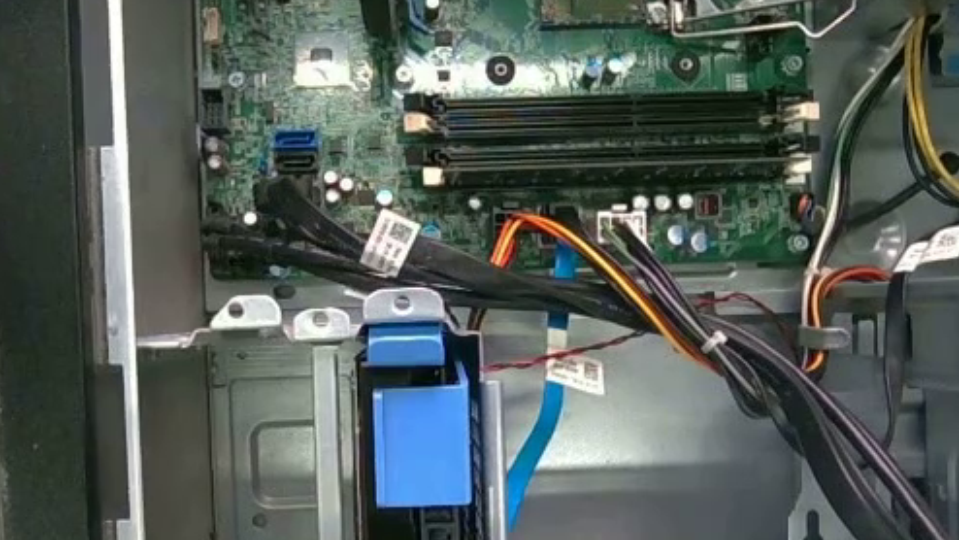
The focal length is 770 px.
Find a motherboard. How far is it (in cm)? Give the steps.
Location: (439, 43)
Opposite edges: (200, 57), (806, 57)
Size in the image = 806 - 200 = 606 px
Actual size: about 24.6 cm
Depth = focal length * actual size / size in the image = 770 * 24.6 / 606 = 31.3 cm
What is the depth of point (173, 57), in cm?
27.1
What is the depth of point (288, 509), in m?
0.323
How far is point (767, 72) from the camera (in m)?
0.312
